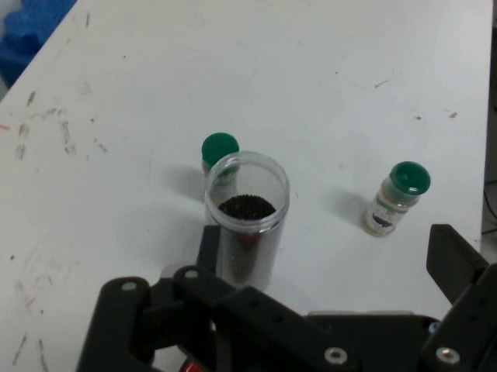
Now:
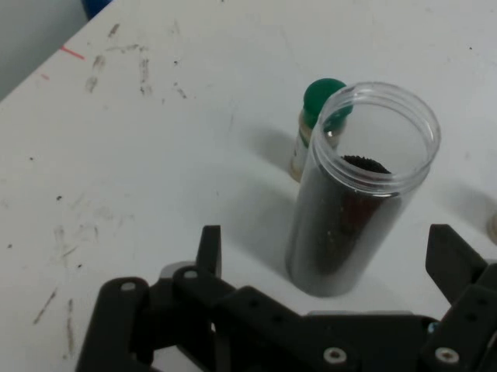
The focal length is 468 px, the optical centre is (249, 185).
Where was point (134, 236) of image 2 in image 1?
[83, 279]
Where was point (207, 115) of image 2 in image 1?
[128, 163]
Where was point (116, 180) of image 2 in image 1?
[59, 234]
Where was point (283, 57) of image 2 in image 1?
[184, 102]
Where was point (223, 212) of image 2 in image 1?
[156, 245]
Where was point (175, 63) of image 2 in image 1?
[92, 120]
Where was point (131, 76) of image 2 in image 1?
[55, 138]
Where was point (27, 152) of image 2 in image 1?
out of view
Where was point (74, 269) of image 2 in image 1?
[37, 314]
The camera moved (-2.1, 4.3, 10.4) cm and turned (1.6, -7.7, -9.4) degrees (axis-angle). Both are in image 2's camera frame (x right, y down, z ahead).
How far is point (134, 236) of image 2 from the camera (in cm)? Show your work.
Match in image 1: (83, 279)
Lens distortion: small
With the camera's turn undone = (83, 279) rotated by (-1.6, 7.7, 9.4) degrees = (137, 266)
Disparity in y = 266 - 236 = 30 px
Pixels from centre = 266 - 185 = 81 px
Depth = (focal length * move down - pixels from centre * move ahead) / disparity = (468 * 4.3 - 81 * 10.4) / 30 = (2012.4 - 842.4) / 30 = 1170 / 30 = 39.0 cm
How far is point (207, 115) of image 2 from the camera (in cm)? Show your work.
Match in image 1: (128, 163)
Lens distortion: small
With the camera's turn undone = (128, 163) rotated by (-1.6, 7.7, 9.4) degrees = (197, 163)
Disparity in y = 163 - 115 = 48 px
Pixels from centre = 163 - 185 = -22 px
Depth = (focal length * move down - pixels from centre * move ahead) / disparity = (468 * 4.3 - (-22) * 10.4) / 48 = (2012.4 - (-228.8)) / 48 = 2241.2 / 48 = 46.7 cm
